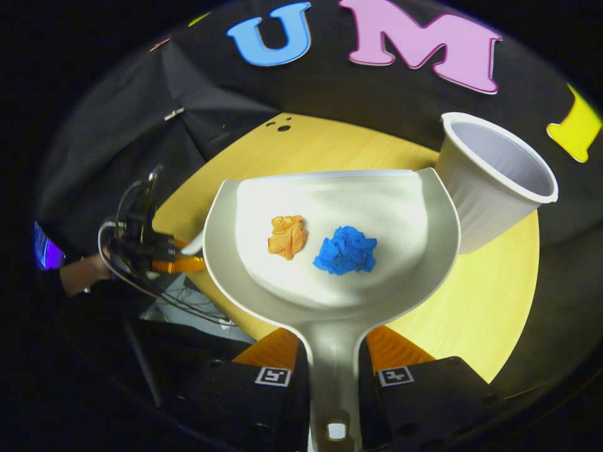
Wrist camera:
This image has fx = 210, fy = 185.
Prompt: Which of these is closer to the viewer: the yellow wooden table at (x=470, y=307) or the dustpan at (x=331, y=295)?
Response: The closer one is the dustpan.

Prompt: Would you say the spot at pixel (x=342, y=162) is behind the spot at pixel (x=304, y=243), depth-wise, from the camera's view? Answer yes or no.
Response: Yes.

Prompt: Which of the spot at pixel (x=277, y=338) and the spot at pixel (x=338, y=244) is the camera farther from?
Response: The spot at pixel (x=338, y=244) is further.

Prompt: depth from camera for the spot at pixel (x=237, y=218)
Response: Depth: 19.2 cm.

